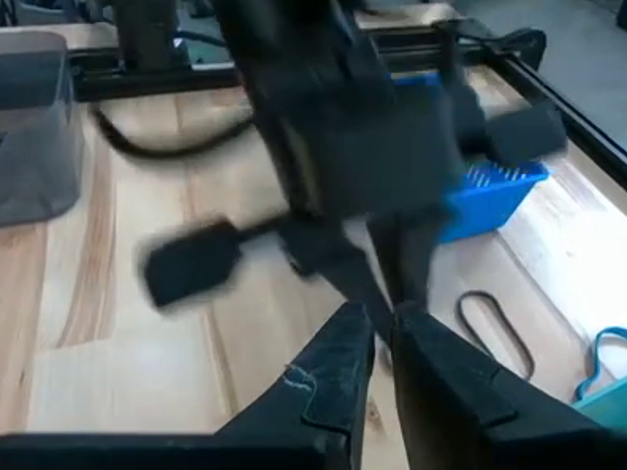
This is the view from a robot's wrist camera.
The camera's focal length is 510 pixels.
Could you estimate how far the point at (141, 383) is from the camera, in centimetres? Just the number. 28.2
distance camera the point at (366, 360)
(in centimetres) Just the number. 7.8
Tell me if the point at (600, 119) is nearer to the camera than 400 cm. yep
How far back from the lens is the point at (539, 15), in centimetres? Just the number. 300.9
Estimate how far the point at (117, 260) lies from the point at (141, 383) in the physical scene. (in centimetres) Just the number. 9.9
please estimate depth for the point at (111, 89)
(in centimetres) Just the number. 49.5
